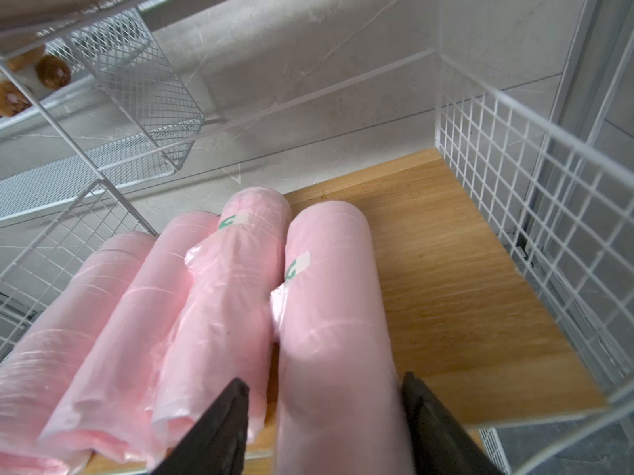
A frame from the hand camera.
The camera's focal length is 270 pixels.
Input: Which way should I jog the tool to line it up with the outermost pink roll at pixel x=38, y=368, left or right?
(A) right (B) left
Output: (B)
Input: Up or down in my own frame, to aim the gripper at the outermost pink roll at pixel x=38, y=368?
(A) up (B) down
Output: (B)
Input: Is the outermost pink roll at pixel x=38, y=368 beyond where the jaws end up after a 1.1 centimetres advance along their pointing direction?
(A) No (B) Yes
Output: (B)
